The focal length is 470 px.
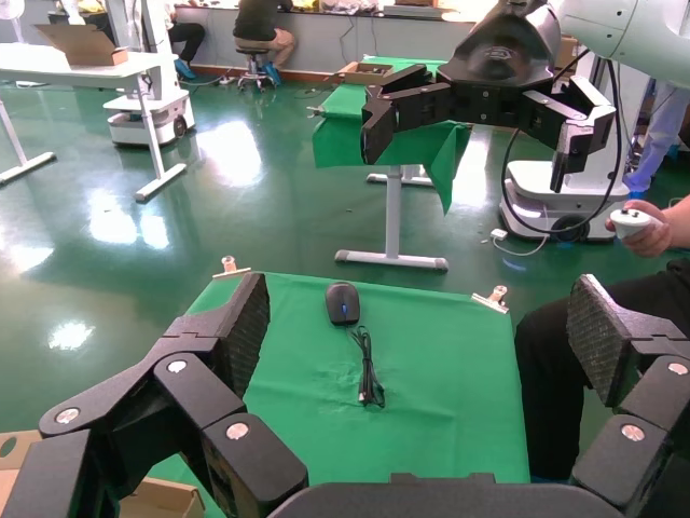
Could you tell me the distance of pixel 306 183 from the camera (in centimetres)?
282.0

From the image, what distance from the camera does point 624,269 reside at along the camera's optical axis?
6.543 ft

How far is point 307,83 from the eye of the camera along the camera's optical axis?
183.54 inches

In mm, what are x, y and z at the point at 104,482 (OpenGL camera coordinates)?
(-46, -43, -94)

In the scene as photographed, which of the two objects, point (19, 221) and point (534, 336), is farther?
point (19, 221)

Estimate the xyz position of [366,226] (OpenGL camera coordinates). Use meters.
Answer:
(0.112, 0.167, -2.402)

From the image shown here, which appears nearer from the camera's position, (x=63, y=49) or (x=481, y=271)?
(x=481, y=271)

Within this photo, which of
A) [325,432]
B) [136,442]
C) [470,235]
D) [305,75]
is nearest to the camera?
[136,442]

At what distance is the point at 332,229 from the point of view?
7.808 ft

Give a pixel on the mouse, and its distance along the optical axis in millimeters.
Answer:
[343,302], 843 millimeters

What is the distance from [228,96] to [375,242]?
2702 mm

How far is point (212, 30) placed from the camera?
4.503m

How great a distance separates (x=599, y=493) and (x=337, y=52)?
473.1cm

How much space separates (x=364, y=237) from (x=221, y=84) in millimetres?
3036

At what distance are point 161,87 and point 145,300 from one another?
6.064ft

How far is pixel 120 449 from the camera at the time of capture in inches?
3.93

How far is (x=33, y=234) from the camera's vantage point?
2.378 m

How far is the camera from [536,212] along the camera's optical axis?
2161 mm
